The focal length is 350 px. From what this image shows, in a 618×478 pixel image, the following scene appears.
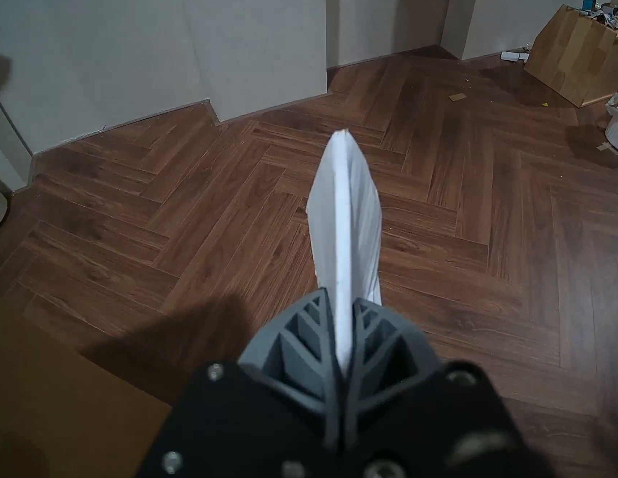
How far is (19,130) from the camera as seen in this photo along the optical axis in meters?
1.286

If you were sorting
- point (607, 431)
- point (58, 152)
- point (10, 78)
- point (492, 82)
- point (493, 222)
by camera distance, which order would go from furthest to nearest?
point (492, 82)
point (58, 152)
point (10, 78)
point (493, 222)
point (607, 431)

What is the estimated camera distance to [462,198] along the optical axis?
111.7 centimetres

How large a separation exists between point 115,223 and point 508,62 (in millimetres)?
1979

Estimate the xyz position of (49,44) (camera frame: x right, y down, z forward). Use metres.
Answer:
(-0.946, -0.671, 1.106)

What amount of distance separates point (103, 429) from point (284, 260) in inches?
25.20

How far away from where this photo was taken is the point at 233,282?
994 millimetres

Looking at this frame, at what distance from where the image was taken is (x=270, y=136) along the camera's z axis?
1.353 meters

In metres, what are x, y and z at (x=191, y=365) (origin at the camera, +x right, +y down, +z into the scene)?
(-0.285, 0.306, 0.872)

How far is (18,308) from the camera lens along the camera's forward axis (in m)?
0.975

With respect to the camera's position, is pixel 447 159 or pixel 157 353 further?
pixel 447 159

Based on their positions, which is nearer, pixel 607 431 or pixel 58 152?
pixel 607 431

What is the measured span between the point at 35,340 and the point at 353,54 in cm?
170.5

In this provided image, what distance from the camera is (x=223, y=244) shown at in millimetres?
1070

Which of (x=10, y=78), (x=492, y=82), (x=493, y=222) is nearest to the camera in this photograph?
(x=493, y=222)

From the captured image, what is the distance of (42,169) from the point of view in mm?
1321

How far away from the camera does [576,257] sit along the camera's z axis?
0.957 metres

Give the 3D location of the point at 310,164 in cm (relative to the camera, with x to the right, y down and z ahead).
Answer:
(0.2, -26.5, 125.0)

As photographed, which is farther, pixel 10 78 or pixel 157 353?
pixel 10 78

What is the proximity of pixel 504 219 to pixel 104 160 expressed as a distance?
145.7cm

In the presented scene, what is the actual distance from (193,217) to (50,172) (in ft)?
2.250

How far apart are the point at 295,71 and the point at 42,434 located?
139.6 centimetres

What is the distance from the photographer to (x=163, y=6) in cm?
116.8
